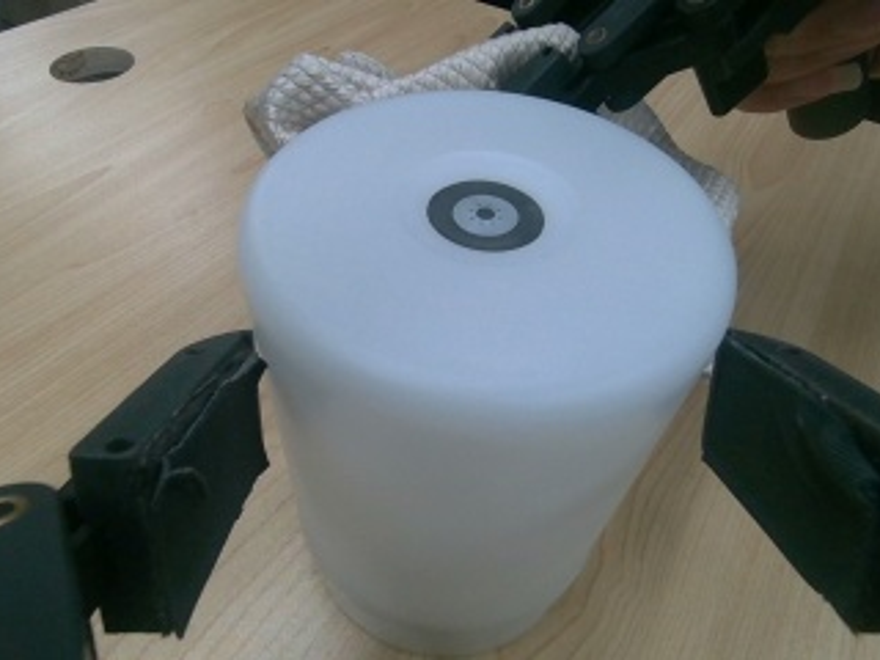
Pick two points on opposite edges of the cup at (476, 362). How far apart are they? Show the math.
True span ≈ 6.4 cm
Edge pixels: (282, 413), (735, 295)
Span in pixels = √((735 − 282)² + (413 − 295)²) = 468 px
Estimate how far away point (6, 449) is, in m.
0.20
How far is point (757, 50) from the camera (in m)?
0.15
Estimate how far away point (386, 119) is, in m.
0.10
